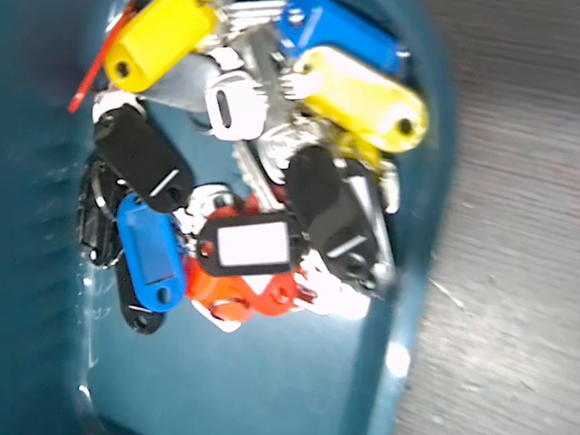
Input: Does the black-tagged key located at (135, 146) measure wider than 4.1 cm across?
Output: No.
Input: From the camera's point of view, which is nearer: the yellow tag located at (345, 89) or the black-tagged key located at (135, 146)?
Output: The yellow tag.
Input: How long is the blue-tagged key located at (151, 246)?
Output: 4.3 cm.
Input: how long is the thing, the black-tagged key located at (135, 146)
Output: 4.7 cm.
